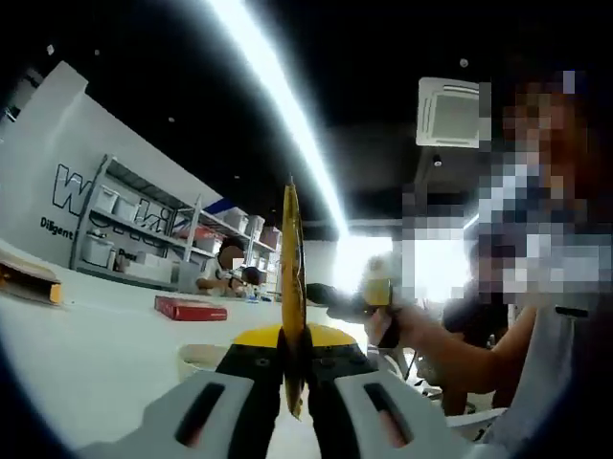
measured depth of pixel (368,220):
4.91 m
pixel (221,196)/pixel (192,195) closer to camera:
pixel (192,195)
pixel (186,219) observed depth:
2.97 m
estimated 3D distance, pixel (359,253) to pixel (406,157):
2.99 m
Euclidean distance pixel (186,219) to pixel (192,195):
0.49 m
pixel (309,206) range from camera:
4.34 m
